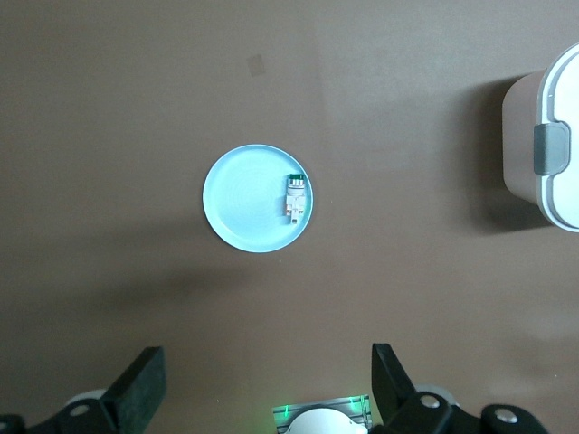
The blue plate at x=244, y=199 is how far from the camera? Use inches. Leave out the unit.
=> 23.7
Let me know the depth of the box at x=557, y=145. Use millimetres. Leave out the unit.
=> 433
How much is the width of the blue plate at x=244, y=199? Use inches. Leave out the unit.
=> 7.3
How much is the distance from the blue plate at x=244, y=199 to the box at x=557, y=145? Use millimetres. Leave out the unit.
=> 449
